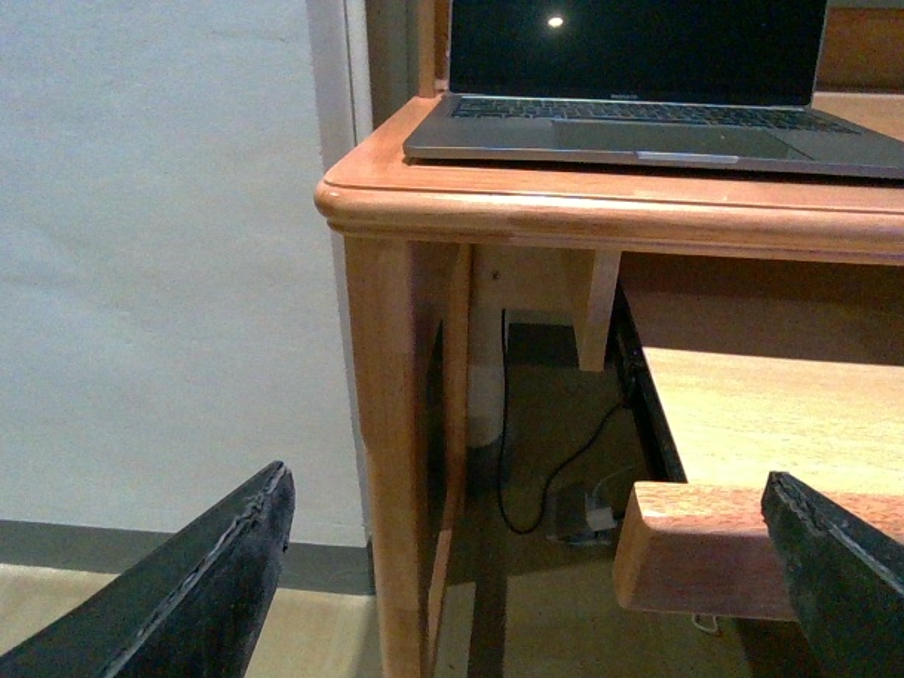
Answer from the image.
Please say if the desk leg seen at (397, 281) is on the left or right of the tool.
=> left
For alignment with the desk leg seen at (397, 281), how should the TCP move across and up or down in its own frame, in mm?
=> 50 mm to the left; 52 mm down
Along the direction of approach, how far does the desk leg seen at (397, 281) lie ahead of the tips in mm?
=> 223 mm
